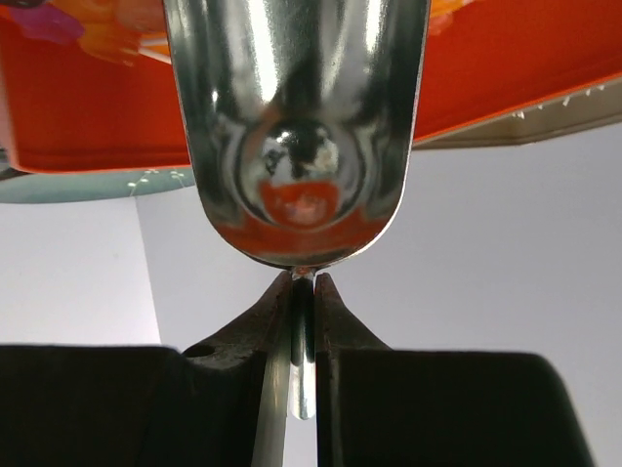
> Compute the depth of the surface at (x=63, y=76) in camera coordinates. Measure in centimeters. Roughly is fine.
Depth: 15 centimeters.
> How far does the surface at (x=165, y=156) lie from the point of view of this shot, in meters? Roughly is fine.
The camera is 0.17 meters from the surface at (x=165, y=156).
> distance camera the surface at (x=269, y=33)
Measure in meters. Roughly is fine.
Its depth is about 0.08 meters.
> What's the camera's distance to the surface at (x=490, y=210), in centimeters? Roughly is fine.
The surface at (x=490, y=210) sits about 48 centimeters away.
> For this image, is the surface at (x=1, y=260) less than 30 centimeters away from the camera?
No
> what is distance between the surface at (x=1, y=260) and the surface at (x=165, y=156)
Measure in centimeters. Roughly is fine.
Roughly 57 centimeters.
